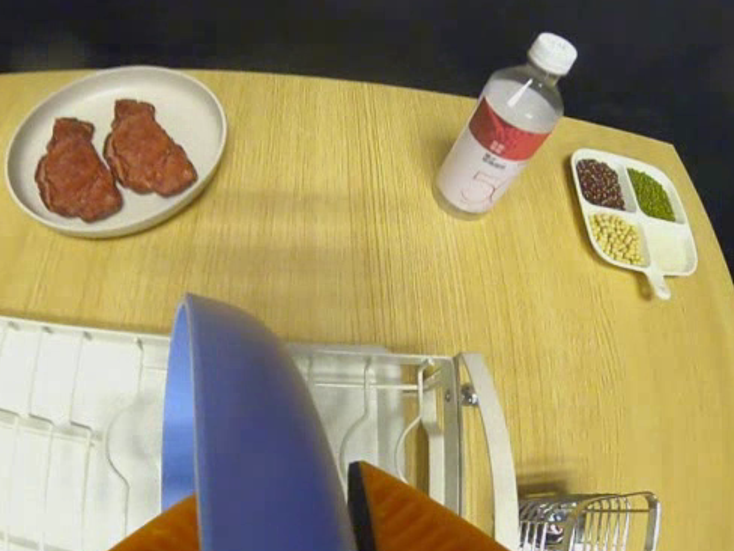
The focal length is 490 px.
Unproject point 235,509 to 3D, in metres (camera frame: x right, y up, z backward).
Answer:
(-0.023, -0.050, -0.079)

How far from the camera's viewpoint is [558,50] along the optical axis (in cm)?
26.1

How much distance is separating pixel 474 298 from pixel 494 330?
0.032 metres

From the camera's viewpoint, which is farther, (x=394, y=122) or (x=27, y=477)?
(x=394, y=122)

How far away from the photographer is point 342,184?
40.3 cm

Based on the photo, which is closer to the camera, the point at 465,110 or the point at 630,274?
the point at 630,274

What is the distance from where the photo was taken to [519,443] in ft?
1.096

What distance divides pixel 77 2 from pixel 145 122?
0.244m

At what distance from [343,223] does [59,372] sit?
24.7 cm

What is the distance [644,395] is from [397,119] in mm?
368

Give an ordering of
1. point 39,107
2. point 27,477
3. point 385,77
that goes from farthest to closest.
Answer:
1. point 385,77
2. point 39,107
3. point 27,477

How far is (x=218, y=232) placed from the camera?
358 mm

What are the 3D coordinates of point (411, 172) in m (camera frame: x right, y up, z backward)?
(0.040, 0.103, -0.424)

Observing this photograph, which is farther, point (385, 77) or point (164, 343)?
point (385, 77)

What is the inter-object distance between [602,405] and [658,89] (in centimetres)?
45.7

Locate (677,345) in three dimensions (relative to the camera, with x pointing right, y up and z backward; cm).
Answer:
(30.1, -7.6, -40.2)

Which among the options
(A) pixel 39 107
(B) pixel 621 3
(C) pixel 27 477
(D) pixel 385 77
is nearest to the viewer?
(C) pixel 27 477

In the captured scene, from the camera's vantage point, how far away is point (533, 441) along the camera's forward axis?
33.7cm

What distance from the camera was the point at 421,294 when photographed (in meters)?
0.372

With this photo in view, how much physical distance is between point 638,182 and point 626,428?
0.949 ft

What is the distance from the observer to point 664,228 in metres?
0.441

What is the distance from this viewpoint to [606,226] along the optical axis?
16.68 inches

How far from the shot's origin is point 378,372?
1.061 feet
